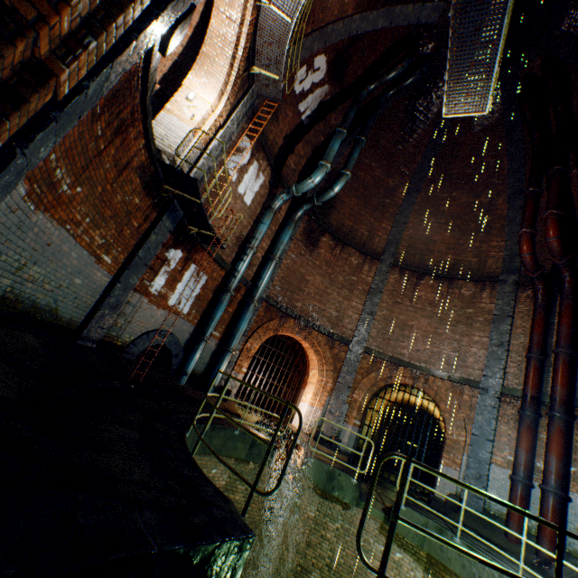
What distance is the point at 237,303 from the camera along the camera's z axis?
1204 centimetres

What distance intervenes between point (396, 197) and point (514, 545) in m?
14.7

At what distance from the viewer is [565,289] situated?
1050 centimetres

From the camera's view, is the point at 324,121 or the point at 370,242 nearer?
the point at 324,121

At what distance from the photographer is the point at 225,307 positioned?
11.0 m

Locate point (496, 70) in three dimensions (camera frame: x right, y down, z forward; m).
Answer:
(4.86, -5.11, 6.77)

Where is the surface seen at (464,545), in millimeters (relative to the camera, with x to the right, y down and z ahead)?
(4240, 6203, 6977)

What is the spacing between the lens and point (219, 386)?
11305 millimetres

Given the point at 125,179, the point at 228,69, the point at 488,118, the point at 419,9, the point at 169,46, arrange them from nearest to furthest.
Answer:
the point at 169,46 → the point at 125,179 → the point at 228,69 → the point at 419,9 → the point at 488,118

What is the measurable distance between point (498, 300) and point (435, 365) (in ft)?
12.9

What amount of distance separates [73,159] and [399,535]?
37.6 ft

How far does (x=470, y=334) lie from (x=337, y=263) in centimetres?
682

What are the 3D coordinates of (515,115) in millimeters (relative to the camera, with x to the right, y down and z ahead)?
(10195, -7834, 13023)

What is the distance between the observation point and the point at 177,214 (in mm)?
8289

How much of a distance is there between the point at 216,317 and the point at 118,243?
4.57m

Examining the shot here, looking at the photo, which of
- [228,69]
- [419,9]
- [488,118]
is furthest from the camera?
[488,118]

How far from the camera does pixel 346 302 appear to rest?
48.0ft

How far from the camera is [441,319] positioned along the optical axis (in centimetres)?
1365

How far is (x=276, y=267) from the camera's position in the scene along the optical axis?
13.1m

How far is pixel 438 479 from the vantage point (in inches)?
427

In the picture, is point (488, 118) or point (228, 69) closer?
point (228, 69)

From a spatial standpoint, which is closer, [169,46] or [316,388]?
[169,46]

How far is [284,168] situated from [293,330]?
7.54 meters
